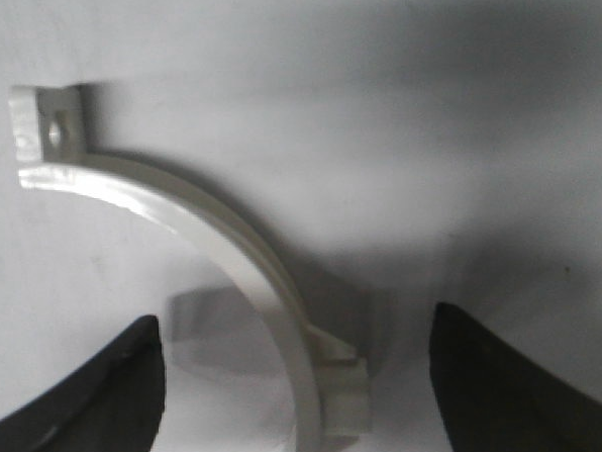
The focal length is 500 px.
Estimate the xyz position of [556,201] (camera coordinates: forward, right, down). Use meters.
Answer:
(0.127, 0.064, -0.006)

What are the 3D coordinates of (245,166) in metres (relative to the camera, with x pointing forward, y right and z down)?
(0.126, -0.014, -0.015)

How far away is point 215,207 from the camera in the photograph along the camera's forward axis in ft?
0.392

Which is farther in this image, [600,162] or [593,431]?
[600,162]

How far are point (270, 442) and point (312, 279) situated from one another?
1.95 inches

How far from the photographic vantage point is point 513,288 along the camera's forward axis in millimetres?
132

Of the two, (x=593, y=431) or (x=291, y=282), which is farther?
(x=291, y=282)

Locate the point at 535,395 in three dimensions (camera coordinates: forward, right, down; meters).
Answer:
(0.077, 0.035, 0.026)

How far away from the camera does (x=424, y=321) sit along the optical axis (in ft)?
0.441

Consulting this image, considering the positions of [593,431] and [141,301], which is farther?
[141,301]

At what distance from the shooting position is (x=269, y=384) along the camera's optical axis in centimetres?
14.0

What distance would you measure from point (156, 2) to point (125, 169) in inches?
1.60

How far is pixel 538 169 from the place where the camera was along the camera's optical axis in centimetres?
12.5

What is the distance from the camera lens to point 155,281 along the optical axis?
0.133 m

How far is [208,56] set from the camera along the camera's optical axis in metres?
0.120

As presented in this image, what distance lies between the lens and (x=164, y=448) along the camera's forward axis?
144 mm

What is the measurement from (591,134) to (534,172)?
0.016m

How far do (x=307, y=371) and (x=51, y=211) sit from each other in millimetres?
78

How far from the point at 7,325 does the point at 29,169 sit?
5.3cm

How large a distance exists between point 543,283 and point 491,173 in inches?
1.28

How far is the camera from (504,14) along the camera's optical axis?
0.385ft
